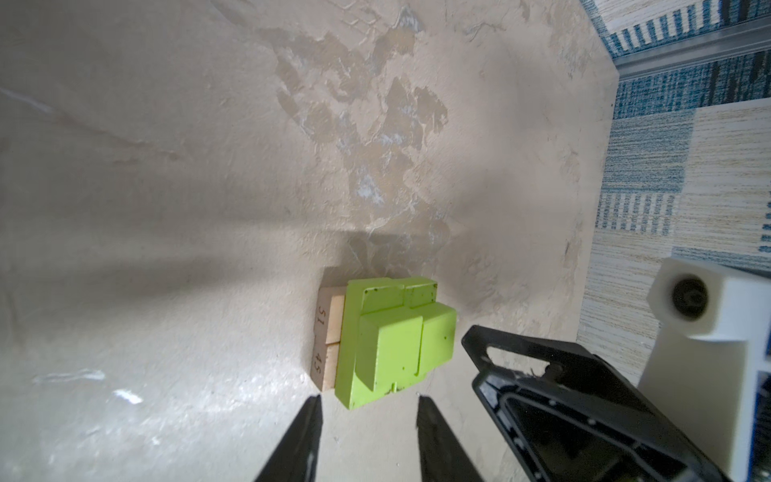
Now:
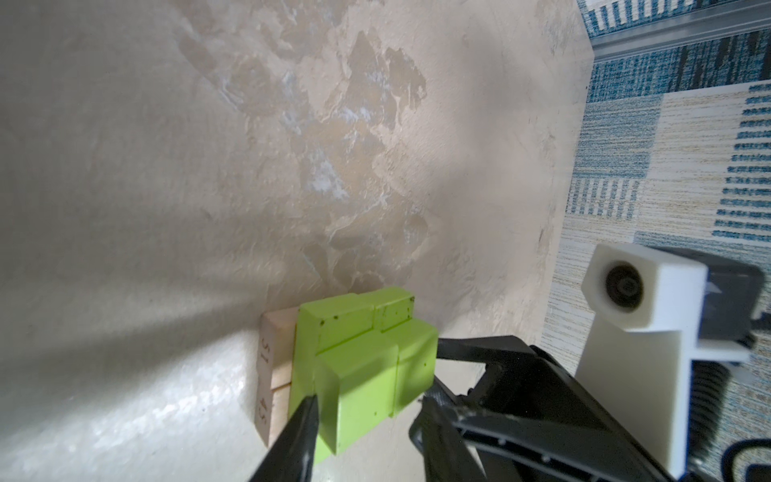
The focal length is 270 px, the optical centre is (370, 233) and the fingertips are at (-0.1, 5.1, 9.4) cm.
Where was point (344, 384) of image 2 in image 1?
[381, 335]
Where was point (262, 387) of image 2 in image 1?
[318, 344]
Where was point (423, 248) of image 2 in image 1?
[446, 249]
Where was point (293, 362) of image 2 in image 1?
[342, 325]
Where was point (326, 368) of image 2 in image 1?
[368, 325]
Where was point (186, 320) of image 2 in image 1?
[270, 285]
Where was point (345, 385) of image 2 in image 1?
[382, 336]
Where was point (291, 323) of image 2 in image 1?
[341, 294]
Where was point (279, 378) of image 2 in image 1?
[331, 337]
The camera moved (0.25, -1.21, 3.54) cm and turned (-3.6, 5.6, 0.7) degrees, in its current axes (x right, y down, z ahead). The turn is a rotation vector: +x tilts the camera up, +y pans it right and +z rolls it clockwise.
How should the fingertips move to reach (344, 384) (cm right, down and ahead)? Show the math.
Match in image 1: (381, 335)
Lens distortion: small
With the camera's turn undone = (381, 335) rotated by (3.6, -5.6, -0.7) degrees = (356, 316)
Parallax in y = 316 − 384 = -68 px
Pixels from centre = 316 − 233 = 83 px
Depth = (focal length × move down − pixels from centre × move ahead) ÷ parallax = (270 × (-1.21) − 83 × 3.54) ÷ (-68) = (-326.7 − 293.82) ÷ (-68) = -620.52 ÷ (-68) = 9.1 cm
Right of the camera ≈ -0.9 cm
Down from the camera ≈ 4.8 cm
From the fingertips = (right, down, depth) − fingertips = (-0.9, 4.8, 9.1) − (-0.1, 5.1, 9.4) = (-0.8, -0.3, -0.3) cm
Between the fingers? yes
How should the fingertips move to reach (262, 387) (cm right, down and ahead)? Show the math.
Match in image 1: (318, 344)
Lens distortion: small
With the camera's turn undone = (318, 344) rotated by (3.6, -5.6, -0.7) degrees = (293, 328)
Parallax in y = 328 − 387 = -59 px
Pixels from centre = 328 − 233 = 95 px
Depth = (focal length × move down − pixels from centre × move ahead) ÷ parallax = (270 × (-1.21) − 95 × 3.54) ÷ (-59) = (-326.7 − 336.3) ÷ (-59) = -663 ÷ (-59) = 11.2 cm
Right of the camera ≈ -4.5 cm
Down from the camera ≈ 6.0 cm
From the fingertips = (right, down, depth) − fingertips = (-4.5, 6.0, 11.2) − (-0.1, 5.1, 9.4) = (-4.4, 0.9, 1.8) cm
Between the fingers? maybe
